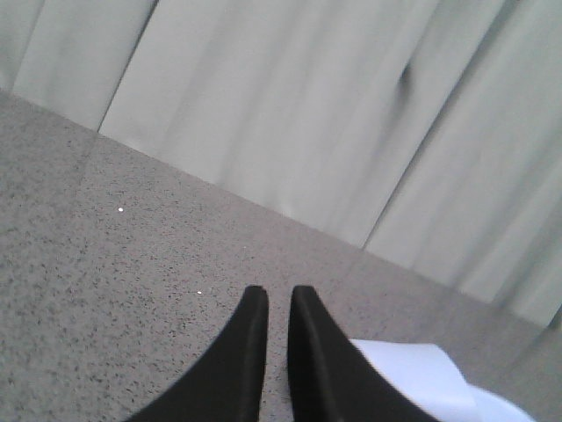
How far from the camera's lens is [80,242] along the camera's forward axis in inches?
14.46

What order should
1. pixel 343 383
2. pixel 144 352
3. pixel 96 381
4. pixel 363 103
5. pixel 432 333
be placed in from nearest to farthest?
pixel 343 383
pixel 96 381
pixel 144 352
pixel 432 333
pixel 363 103

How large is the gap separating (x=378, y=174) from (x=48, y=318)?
0.493 metres

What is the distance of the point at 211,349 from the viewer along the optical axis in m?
0.081

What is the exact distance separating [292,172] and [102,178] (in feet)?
0.893

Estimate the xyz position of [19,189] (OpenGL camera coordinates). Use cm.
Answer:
(-23.6, 0.4, -39.4)

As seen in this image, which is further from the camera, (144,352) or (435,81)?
(435,81)

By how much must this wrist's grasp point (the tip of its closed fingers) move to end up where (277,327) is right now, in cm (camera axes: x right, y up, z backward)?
(-0.3, -8.8, -27.7)

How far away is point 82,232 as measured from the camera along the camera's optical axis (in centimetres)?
38.1

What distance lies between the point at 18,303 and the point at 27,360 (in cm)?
4.7

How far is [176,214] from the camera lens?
49.9cm

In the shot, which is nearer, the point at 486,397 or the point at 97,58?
the point at 486,397

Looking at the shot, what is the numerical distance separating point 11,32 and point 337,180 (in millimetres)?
476

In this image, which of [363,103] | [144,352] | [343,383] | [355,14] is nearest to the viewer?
[343,383]

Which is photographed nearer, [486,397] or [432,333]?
[486,397]

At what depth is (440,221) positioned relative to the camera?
2.284ft

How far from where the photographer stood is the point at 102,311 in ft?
1.012

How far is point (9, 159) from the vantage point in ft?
1.407

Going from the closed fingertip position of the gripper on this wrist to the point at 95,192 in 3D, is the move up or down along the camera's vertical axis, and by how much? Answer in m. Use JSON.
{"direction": "up", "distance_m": 0.034}

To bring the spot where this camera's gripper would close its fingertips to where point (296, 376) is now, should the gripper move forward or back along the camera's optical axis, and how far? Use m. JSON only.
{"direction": "back", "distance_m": 0.020}

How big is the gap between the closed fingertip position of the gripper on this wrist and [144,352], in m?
0.213

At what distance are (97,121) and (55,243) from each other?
295mm

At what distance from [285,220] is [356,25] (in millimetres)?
292

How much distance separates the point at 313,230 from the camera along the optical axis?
0.670 metres

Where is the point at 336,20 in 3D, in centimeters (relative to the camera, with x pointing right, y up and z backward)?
(7.4, 23.3, -58.6)

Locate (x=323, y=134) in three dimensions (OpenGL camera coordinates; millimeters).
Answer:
(62, 86, -635)

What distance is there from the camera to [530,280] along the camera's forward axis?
75.6 centimetres
